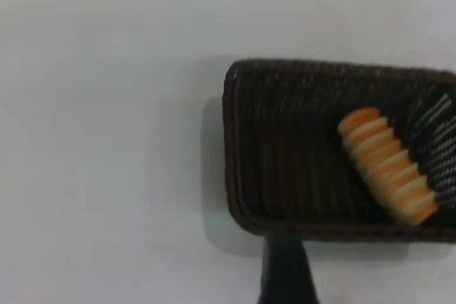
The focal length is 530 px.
- the depth at the bread?
- 60 centimeters, roughly.
- real length of the bread?
- Maybe 15 centimeters.
- Do you know how wide the bread is?
- I'd estimate 6 centimeters.
